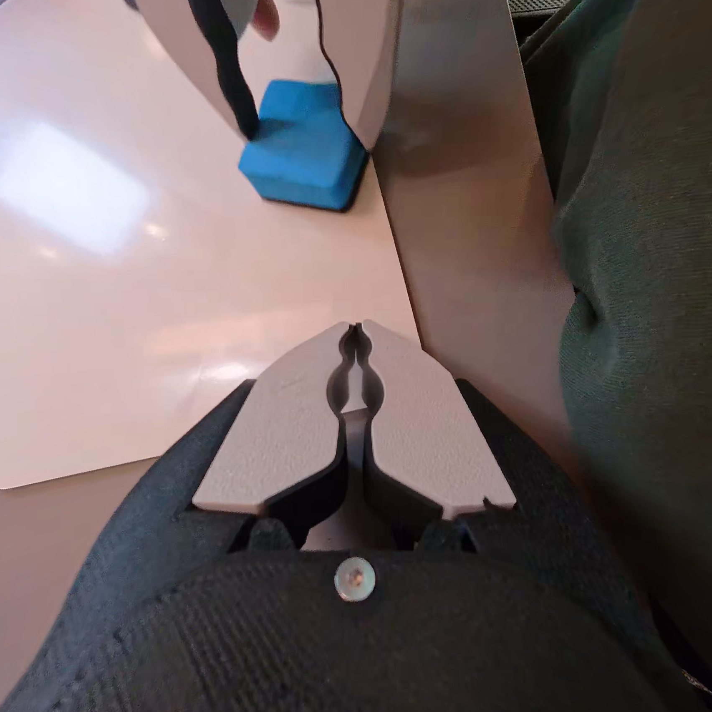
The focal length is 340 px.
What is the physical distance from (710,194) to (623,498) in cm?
9.3

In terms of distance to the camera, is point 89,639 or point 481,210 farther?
point 481,210

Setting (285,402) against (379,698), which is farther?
(285,402)

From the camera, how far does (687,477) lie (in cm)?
9.0

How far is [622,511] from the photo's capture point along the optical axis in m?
0.115

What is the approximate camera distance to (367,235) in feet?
0.512

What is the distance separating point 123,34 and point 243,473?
286 millimetres

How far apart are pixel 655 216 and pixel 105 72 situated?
293 mm

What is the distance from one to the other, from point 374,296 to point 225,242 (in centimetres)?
8.2

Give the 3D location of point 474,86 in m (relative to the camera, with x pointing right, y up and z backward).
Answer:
(0.057, 0.129, -0.158)

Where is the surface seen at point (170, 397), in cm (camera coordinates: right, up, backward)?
(-8.8, -1.9, -16.1)

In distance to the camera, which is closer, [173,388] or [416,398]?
[416,398]

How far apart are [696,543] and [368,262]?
5.60 inches

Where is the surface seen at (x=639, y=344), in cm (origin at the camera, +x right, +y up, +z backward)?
(8.3, 0.4, -9.8)

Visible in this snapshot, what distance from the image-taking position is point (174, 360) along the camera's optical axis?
0.537ft

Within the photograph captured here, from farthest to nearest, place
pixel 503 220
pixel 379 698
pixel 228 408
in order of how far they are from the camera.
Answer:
1. pixel 503 220
2. pixel 228 408
3. pixel 379 698

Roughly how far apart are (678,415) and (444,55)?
18.5 centimetres

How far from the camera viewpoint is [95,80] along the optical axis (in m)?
0.202

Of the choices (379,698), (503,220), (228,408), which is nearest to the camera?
(379,698)

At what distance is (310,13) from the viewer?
18.1 centimetres

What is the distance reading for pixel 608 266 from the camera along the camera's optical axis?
0.107 metres

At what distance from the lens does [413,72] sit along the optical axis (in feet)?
0.539

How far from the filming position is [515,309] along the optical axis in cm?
14.0
